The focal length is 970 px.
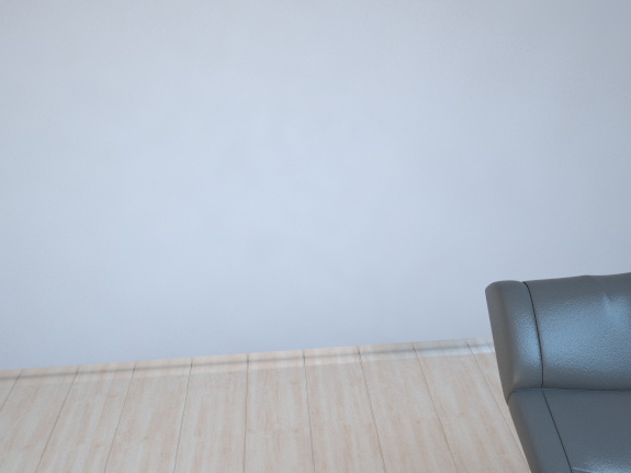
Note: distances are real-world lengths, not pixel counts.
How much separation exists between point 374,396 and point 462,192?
0.95 meters

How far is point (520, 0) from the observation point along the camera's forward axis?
3.93m

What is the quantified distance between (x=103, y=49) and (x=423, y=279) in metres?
1.64

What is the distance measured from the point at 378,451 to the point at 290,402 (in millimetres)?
542

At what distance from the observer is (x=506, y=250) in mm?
4249

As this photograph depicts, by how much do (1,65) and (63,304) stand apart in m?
1.02

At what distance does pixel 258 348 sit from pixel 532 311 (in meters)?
2.11

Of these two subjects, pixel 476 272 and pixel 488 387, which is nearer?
pixel 488 387

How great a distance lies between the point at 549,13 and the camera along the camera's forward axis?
3.95 meters

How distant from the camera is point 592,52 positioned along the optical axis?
4.00m

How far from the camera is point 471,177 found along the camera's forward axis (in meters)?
4.14

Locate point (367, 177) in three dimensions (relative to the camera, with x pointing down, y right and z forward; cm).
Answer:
(-25, 22, 412)

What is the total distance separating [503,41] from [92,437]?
89.3 inches

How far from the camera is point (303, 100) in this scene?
4008 millimetres

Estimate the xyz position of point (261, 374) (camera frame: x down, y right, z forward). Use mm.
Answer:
(598, -231, 4209)

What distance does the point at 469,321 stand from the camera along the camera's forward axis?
434 centimetres

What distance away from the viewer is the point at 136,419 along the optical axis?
3.88 metres

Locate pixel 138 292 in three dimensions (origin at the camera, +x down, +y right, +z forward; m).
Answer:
(0.24, -0.76, 4.22)

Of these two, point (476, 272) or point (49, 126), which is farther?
point (476, 272)

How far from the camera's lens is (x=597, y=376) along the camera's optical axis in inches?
93.7
